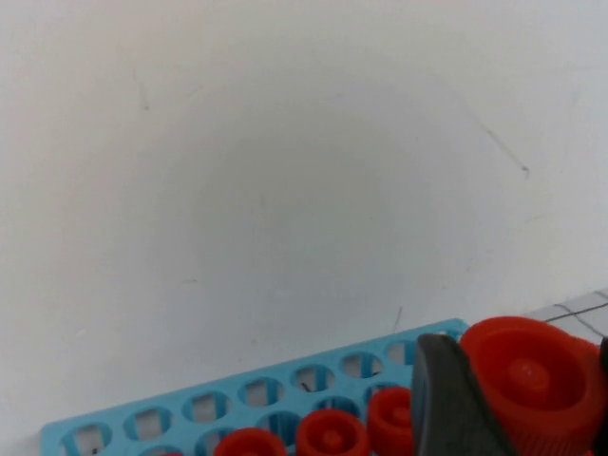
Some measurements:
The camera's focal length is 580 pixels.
Taking depth into account, point (5, 151) and point (85, 441) are 158 mm apart.
The photo places point (312, 325) at a depth of 409 mm.
The z-distance from the camera to point (5, 151) is 293 mm.
The z-distance from the camera to point (354, 345) is 377 mm.
Along the camera's viewing axis, point (426, 428) is 80 mm out.
Point (447, 429) appears at a camera distance of 79 mm.
Point (85, 441) is at a depth of 314 mm.
